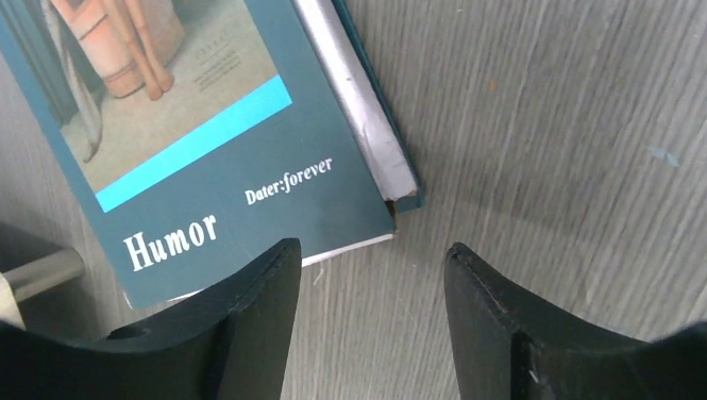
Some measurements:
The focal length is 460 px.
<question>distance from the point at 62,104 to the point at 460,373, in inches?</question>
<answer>8.5 in</answer>
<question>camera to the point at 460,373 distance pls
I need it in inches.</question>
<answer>4.7 in</answer>
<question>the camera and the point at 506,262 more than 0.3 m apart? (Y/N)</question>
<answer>N</answer>
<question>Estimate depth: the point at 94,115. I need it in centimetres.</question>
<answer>21.5 cm</answer>
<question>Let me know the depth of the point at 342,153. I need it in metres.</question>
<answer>0.156 m</answer>
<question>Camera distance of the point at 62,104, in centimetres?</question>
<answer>22.4 cm</answer>
